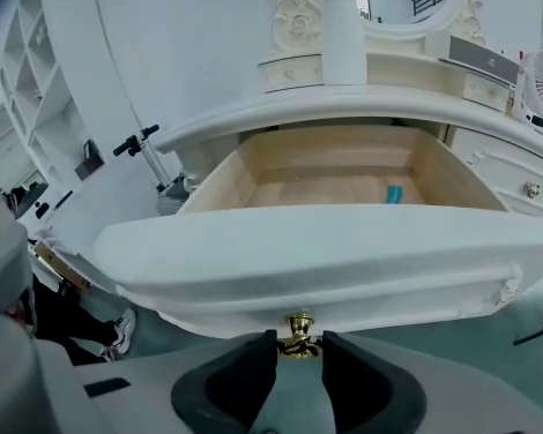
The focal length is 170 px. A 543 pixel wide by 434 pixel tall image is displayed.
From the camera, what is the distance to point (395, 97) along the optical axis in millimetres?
167

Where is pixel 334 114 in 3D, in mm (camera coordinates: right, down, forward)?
(74, -130, 198)

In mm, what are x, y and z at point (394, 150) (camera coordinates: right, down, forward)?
(217, -130, 267)

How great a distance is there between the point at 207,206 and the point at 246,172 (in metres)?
0.116

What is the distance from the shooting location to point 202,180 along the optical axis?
0.354 m

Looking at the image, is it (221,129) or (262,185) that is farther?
(262,185)

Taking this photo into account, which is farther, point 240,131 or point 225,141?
point 225,141

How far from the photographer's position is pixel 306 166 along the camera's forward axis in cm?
33.7

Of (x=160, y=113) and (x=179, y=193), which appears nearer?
(x=179, y=193)

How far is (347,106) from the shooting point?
187mm

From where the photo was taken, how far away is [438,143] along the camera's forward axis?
0.179m

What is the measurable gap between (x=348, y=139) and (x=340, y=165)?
0.052 metres

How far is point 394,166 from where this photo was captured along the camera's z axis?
0.927 ft

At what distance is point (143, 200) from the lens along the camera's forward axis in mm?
762

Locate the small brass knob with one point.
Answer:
[299,330]

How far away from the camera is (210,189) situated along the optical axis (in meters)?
0.213

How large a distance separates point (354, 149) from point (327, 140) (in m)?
0.051

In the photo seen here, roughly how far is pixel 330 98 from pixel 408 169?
0.678 ft
